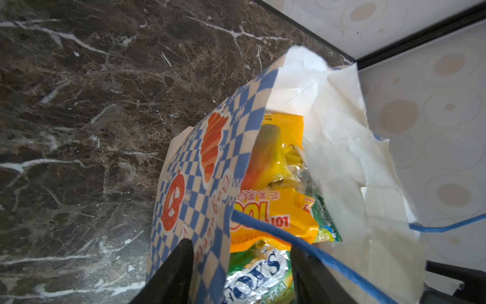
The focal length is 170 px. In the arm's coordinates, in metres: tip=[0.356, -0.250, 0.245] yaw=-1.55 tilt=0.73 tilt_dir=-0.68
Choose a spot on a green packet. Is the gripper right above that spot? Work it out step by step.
Green packet: pixel (259, 279)
Spot straight below the gripper: (170, 192)
Error right in the image ≈ 0.064 m
Error up in the image ≈ -0.068 m
Image right, in the arm's axes = (cos(yaw), sin(yaw)) = (cos(-1.55), sin(-1.55)) = (0.021, -1.000)
Image up, in the arm's axes = (-sin(yaw), cos(yaw)) = (1.000, 0.021)
Move = error right × image right + error up × image up = 0.064 × (0.021, -1.000) + (-0.068) × (1.000, 0.021) = (-0.067, -0.065) m
Goal = tip + move = (0.356, -0.250) + (-0.067, -0.065) = (0.289, -0.315) m
Length of the move = √((-0.067)² + (-0.065)²) = 0.093 m
Lined up (within 0.02 m)? 0.093 ≥ 0.02, so no
